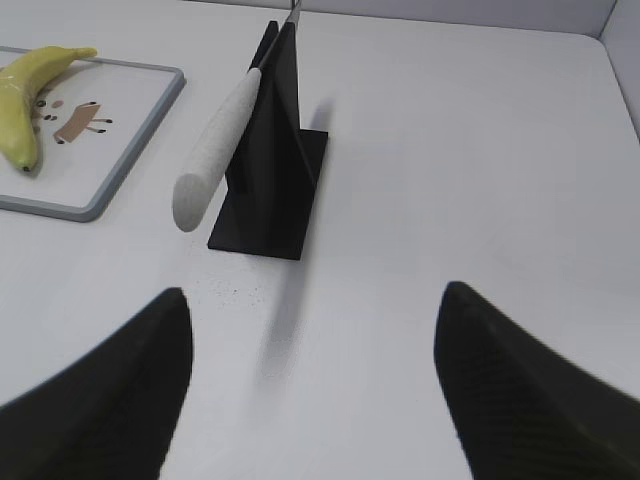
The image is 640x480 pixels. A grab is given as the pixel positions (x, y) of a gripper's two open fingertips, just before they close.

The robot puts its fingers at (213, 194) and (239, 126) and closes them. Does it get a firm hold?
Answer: No

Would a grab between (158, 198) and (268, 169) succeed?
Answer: Yes

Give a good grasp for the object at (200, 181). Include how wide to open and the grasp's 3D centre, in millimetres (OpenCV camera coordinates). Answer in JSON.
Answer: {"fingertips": [[193, 139], [276, 154]], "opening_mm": 56, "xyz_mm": [-57, -48, 317]}

